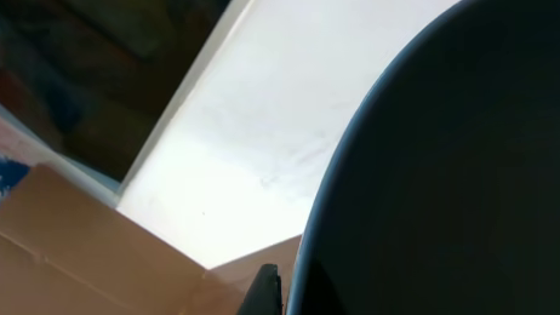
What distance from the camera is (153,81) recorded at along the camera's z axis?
4.454 feet

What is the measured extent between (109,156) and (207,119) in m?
0.508

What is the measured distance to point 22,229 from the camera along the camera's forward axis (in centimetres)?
105.3

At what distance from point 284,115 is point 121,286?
0.827m

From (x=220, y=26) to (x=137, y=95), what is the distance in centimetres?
89.7

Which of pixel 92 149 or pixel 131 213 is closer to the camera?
pixel 92 149

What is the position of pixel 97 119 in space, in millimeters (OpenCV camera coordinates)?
(-442, -93, 948)

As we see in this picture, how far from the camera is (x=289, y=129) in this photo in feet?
2.000

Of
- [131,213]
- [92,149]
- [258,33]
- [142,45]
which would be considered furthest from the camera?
[142,45]

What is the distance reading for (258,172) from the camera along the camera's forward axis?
2.415 ft

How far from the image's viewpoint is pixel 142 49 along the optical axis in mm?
1383

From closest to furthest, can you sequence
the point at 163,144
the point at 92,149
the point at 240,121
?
the point at 240,121, the point at 163,144, the point at 92,149

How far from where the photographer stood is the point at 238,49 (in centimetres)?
53.3

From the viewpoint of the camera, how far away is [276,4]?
0.457 m

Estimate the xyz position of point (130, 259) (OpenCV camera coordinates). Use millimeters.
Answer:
(-445, 304, 1170)

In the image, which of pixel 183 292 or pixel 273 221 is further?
pixel 183 292

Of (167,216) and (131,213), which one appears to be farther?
(131,213)

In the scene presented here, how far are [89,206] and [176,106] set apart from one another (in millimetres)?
635

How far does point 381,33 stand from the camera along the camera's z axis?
431mm

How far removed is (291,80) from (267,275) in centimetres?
46.3

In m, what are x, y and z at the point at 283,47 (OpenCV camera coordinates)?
(0.004, -0.140, 0.501)

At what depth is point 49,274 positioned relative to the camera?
1.047m

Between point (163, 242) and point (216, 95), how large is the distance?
29.99 inches
